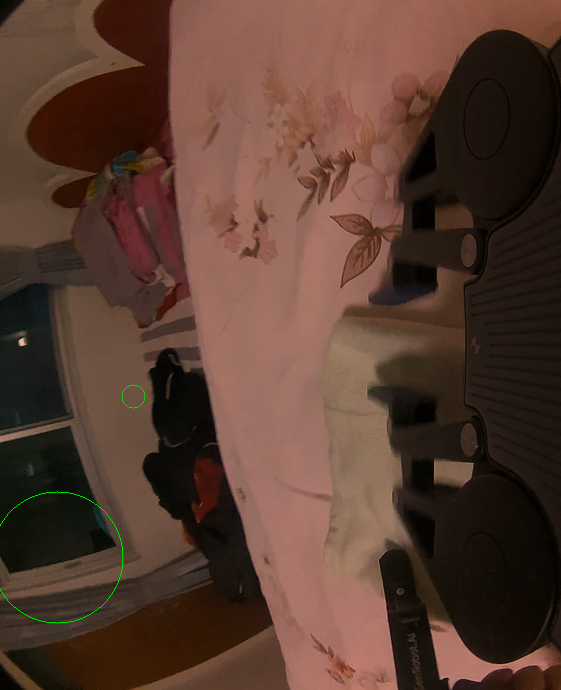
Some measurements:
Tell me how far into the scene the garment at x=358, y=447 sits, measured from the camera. The garment at x=358, y=447 appears at a camera distance of 176 millimetres.
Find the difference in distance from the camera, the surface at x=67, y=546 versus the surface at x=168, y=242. Relative to the surface at x=168, y=242, the surface at x=67, y=546 is further back by 246 millimetres.
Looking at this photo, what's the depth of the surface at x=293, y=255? The depth at the surface at x=293, y=255 is 241 millimetres.
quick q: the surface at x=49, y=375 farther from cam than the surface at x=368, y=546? yes
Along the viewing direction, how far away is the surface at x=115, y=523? From the viewpoint of this photo, the surface at x=115, y=523 is 1457 millimetres away.
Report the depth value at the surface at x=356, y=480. The surface at x=356, y=480 appears at a camera distance of 189 millimetres.
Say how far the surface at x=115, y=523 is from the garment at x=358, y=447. The real-world distance between the surface at x=115, y=523 and the garment at x=358, y=447 is approximately 1953 millimetres.
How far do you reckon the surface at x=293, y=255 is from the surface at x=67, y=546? The 3D distance between the surface at x=293, y=255 and the surface at x=67, y=546 comes to 2092 millimetres.
